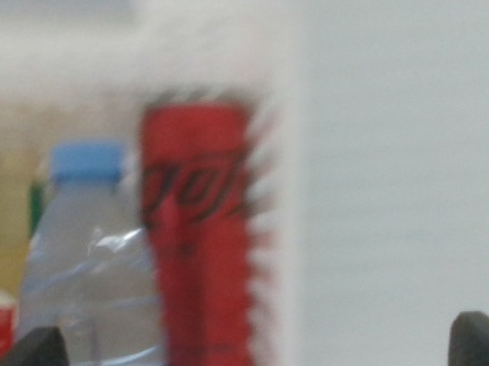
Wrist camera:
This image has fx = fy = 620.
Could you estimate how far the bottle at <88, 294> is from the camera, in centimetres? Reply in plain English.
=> The bottle at <88, 294> has a depth from the camera of 23.7 cm.
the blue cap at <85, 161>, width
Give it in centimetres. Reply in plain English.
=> The true width of the blue cap at <85, 161> is 1.5 cm.
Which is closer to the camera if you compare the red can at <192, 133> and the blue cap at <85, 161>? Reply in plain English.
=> In the depth comparison of the red can at <192, 133> and the blue cap at <85, 161>, the closer one is the blue cap.
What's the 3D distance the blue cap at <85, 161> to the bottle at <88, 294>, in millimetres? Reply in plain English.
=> As the crow flies, the blue cap at <85, 161> to the bottle at <88, 294> is 53 mm.
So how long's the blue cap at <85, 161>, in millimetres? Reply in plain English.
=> The longest measurement of the blue cap at <85, 161> is around 28 mm.
